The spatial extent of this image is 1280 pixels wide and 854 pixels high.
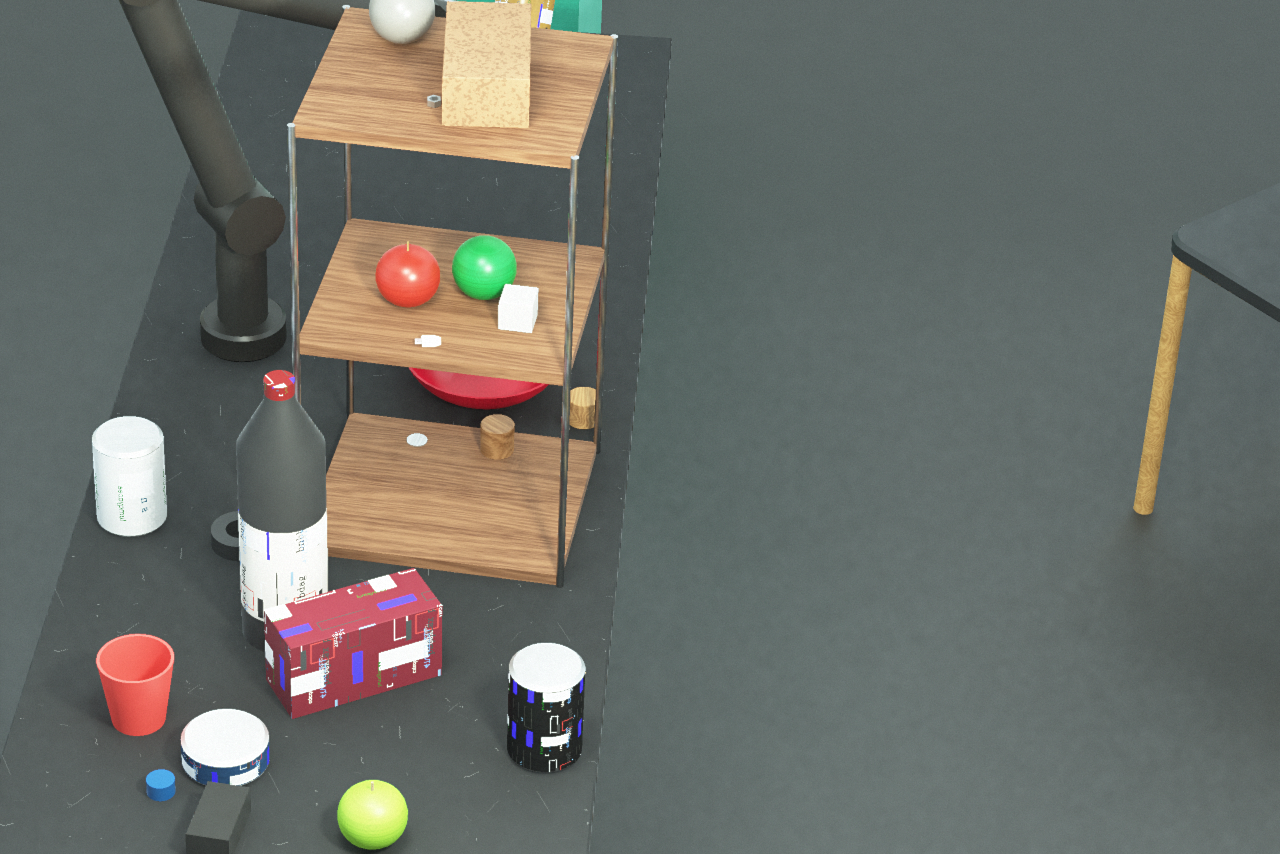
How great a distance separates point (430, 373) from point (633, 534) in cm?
97.6

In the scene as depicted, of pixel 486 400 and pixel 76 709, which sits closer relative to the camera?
pixel 76 709

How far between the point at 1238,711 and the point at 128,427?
5.490 ft

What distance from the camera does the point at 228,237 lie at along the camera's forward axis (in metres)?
3.77

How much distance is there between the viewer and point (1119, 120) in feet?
18.94

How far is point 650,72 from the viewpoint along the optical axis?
445.4cm

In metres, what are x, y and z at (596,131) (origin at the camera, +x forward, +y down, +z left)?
(4.326, -0.376, 0.055)

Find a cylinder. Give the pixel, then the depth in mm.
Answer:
[582, 407], 3778 mm

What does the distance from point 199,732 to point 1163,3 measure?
10.855 feet

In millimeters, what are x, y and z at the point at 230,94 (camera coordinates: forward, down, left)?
(4363, -426, 525)

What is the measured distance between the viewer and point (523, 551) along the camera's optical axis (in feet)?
11.78

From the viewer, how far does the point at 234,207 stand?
3755 mm

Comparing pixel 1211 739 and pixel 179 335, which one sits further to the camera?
pixel 1211 739

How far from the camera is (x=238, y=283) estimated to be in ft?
12.57

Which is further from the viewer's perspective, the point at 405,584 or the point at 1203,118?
the point at 1203,118

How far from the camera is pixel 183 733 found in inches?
129.92

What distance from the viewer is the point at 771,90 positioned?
5806 millimetres

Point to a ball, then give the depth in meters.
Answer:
(484, 267), 3.470 meters

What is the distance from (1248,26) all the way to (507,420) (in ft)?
8.99
